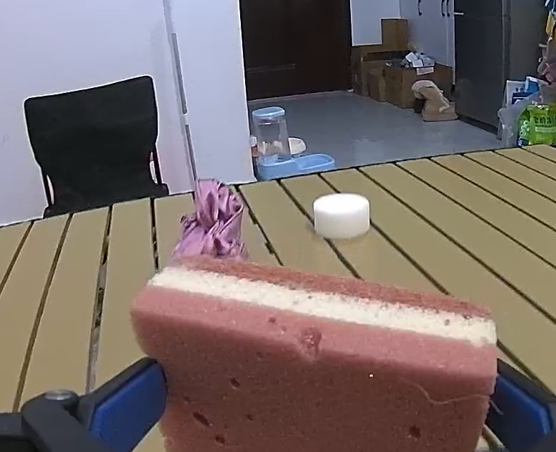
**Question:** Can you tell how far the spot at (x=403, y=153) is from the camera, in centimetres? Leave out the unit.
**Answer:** 260.1

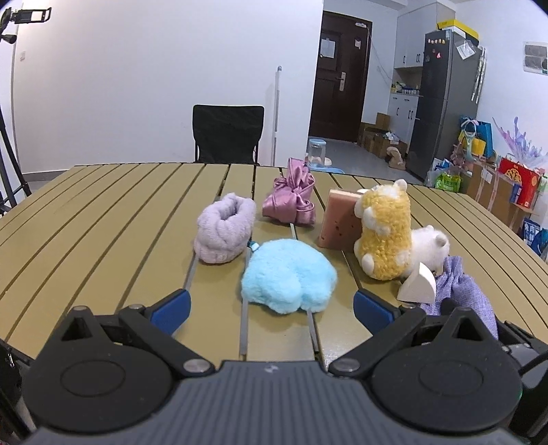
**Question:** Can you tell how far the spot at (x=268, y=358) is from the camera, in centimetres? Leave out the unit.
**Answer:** 17.8

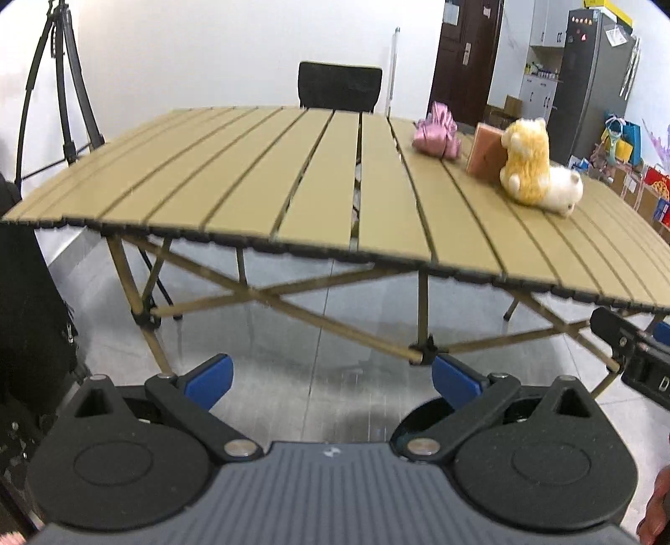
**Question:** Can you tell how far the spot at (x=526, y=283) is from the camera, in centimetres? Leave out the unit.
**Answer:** 21.0

